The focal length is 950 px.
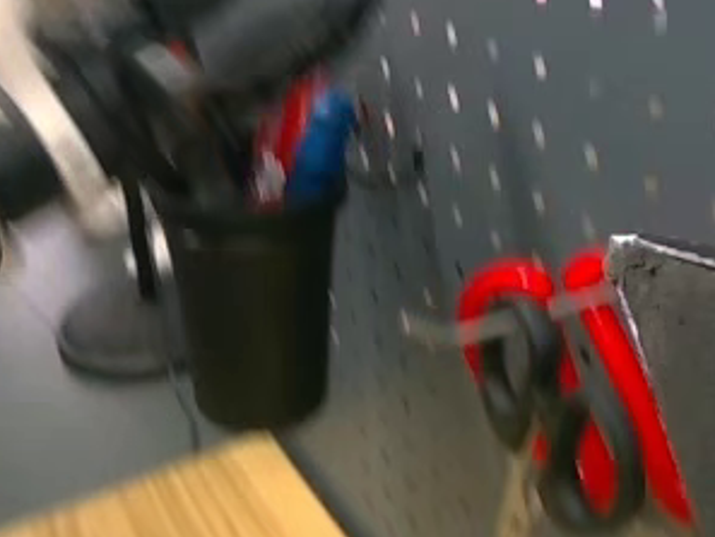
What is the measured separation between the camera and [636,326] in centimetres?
10.7

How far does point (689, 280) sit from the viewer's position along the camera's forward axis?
0.097 m

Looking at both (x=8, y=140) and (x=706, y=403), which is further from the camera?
(x=8, y=140)

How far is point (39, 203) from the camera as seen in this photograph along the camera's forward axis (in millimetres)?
291

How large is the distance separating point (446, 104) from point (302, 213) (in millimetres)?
67

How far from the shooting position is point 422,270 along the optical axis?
40.7cm

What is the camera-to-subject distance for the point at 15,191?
0.923 feet

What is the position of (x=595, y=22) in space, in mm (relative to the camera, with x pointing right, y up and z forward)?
(67, 70, 274)

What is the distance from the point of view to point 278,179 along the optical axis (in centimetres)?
37.7

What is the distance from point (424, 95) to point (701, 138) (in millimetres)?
128

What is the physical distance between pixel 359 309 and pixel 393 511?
110mm

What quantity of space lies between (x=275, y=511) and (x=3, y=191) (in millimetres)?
378

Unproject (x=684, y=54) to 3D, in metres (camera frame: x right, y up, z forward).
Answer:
(0.084, 0.055, 0.251)

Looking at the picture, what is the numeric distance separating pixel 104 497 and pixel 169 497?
0.043 m

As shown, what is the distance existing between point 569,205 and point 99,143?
0.156 meters

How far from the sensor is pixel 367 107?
0.406 m

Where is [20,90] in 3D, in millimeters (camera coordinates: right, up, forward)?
(-111, 59, 300)

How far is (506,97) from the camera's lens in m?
0.320

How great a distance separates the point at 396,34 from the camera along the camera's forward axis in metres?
0.366
